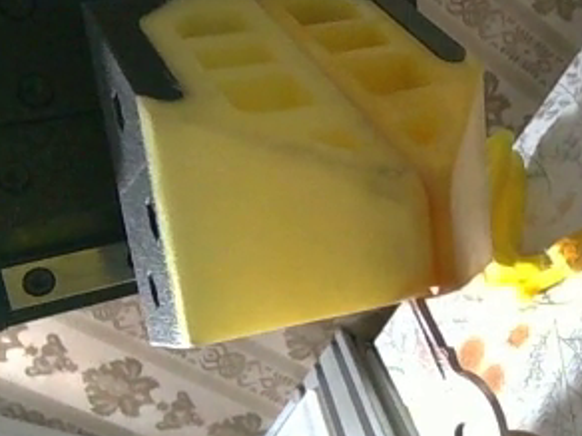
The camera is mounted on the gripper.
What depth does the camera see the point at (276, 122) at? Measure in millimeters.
99 mm
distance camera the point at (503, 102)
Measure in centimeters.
75.0 cm
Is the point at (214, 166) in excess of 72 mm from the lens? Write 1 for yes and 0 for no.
1
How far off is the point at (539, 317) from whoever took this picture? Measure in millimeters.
524 mm
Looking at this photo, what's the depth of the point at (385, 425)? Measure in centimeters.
63.5 cm
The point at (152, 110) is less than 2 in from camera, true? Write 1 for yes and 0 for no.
0
